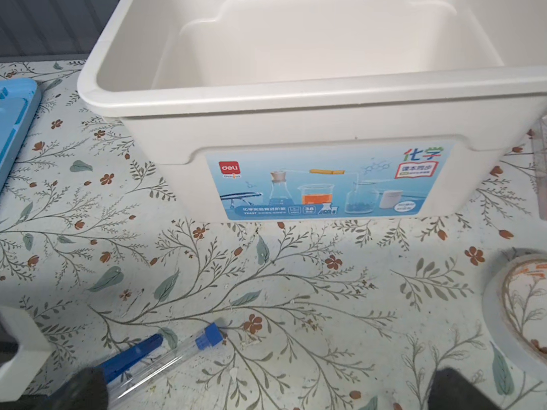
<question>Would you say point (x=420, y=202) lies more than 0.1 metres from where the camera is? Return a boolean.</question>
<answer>True</answer>
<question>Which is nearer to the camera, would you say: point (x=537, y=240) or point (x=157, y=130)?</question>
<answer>That would be point (x=157, y=130).</answer>
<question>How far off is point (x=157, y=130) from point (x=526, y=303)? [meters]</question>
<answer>approx 0.321 metres</answer>
